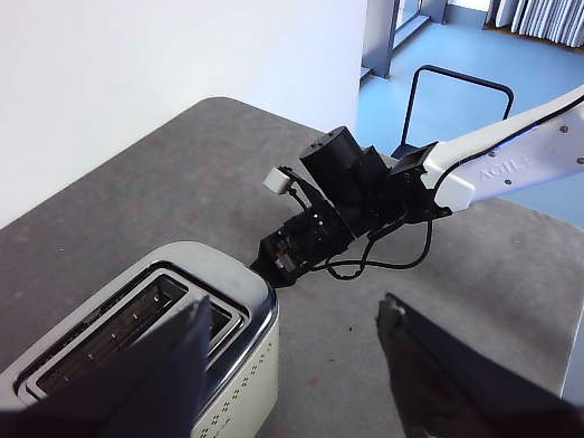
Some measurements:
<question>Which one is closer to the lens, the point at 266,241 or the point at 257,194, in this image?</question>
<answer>point at 266,241</answer>
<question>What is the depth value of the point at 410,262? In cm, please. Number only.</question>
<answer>75.3</answer>
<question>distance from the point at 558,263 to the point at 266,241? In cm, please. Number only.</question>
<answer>44.4</answer>
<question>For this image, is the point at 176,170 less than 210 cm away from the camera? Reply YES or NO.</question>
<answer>YES</answer>
